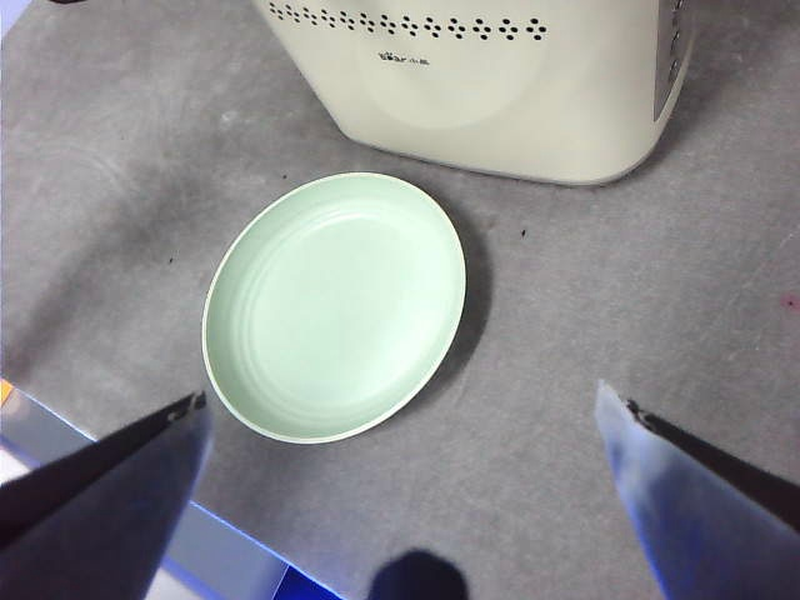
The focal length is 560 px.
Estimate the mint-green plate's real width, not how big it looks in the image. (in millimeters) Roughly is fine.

200 mm

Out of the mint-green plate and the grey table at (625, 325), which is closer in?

the grey table

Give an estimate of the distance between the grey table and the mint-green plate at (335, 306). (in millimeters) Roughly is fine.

196 mm

